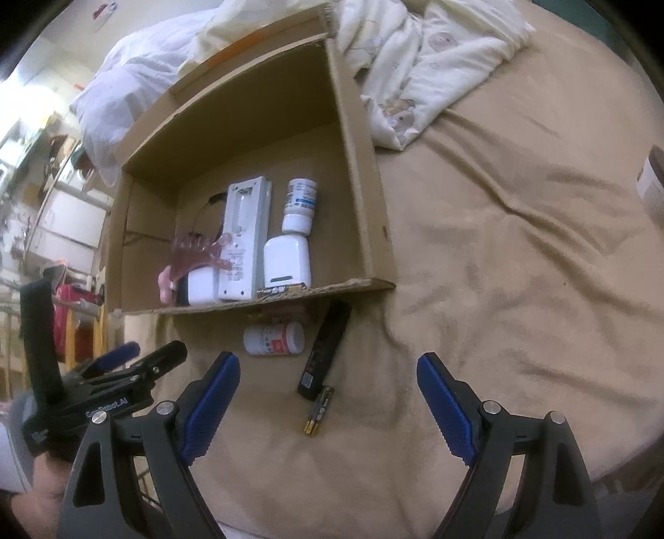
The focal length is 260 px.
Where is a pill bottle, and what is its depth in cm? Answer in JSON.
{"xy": [273, 339], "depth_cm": 19.4}
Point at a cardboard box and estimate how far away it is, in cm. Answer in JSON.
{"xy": [356, 165], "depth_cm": 10.7}
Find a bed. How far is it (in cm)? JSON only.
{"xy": [518, 248], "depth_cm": 15.5}
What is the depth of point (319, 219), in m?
0.218
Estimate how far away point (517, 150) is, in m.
0.162
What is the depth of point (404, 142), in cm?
21.3
